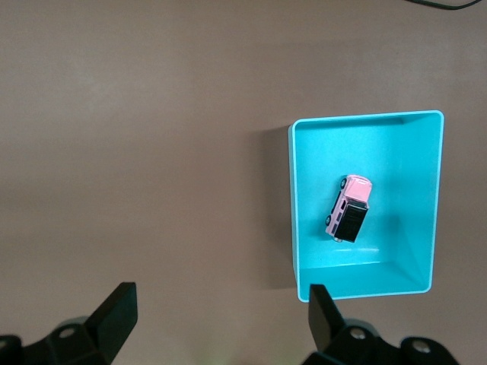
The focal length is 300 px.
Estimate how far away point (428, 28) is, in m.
0.525
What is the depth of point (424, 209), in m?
0.521
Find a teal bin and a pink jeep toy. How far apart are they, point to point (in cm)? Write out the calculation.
Teal bin: pixel (393, 148), depth ≈ 57.4 cm
Pink jeep toy: pixel (344, 222), depth ≈ 54.5 cm
Offset in the image plane ≈ 17.6 cm
Depth offset = 57.4 - 54.5 = 2.9 cm
Total distance = √(offset in the image plane² + depth offset²) = √(17.6² + 2.9²) = 17.8 cm
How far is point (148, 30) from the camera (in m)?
0.518
